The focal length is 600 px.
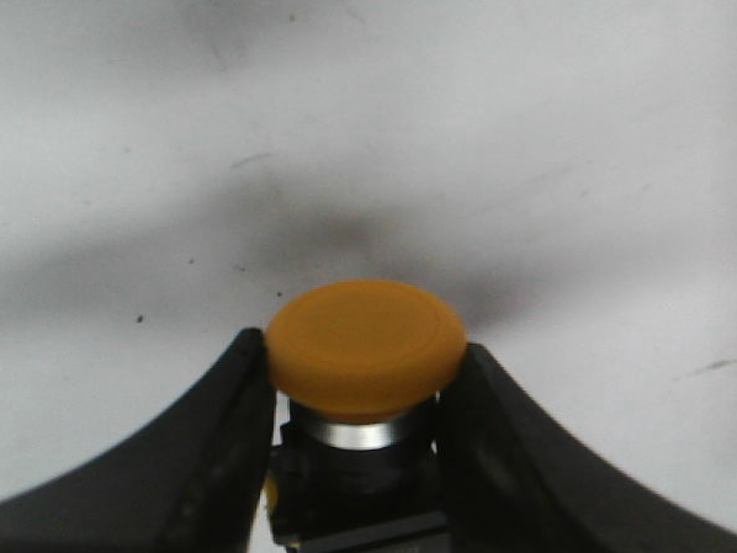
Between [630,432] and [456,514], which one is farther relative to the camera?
[630,432]

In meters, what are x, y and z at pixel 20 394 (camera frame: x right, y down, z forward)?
(-0.085, 0.029, 0.150)

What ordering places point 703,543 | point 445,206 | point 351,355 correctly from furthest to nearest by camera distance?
point 445,206
point 351,355
point 703,543

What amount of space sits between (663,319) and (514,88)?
0.088m

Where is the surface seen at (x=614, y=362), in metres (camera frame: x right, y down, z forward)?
(0.075, 0.026, 0.187)

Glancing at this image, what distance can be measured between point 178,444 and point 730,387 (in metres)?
0.189

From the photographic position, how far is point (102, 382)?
0.503ft

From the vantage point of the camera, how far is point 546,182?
15.9 centimetres

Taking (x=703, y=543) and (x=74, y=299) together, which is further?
(x=74, y=299)

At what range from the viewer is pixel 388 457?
109 mm

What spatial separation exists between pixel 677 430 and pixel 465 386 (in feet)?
0.433

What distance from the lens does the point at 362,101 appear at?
0.140 m

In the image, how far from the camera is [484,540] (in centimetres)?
9.3

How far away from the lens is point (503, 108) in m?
0.148

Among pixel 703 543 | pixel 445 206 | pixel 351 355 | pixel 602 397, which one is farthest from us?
pixel 602 397

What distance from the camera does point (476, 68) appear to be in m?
0.142

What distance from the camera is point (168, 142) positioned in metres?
0.134

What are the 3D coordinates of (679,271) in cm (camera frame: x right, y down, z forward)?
(9.1, -0.2, 17.9)

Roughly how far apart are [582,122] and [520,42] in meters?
0.027

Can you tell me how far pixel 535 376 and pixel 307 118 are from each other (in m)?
0.102

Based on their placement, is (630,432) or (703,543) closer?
(703,543)

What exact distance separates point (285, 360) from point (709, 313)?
0.143m

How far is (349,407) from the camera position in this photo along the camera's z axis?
0.102 metres
